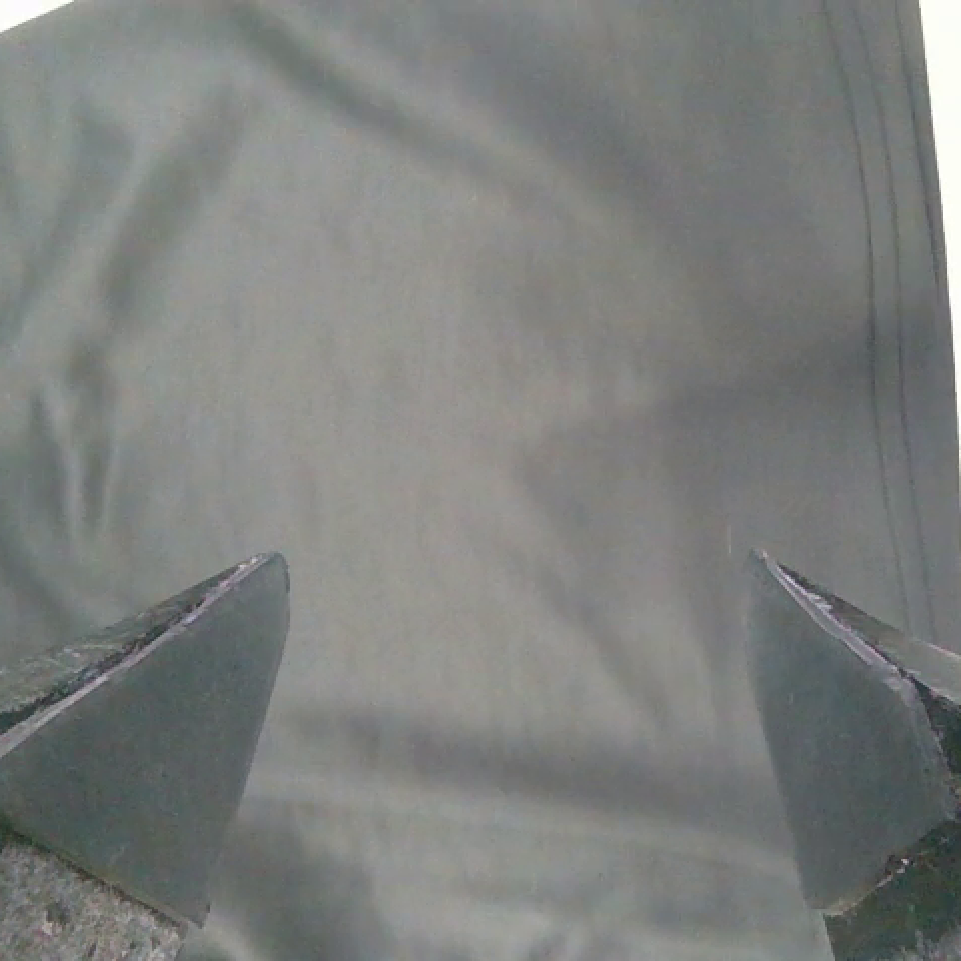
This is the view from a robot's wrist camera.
To line the gripper up with the cloth seen at (507, 311), it needs to move 0.4 cm to the left.
The forward offset of the cloth seen at (507, 311) from the gripper's fingertips along the gripper's axis is 9.8 cm.
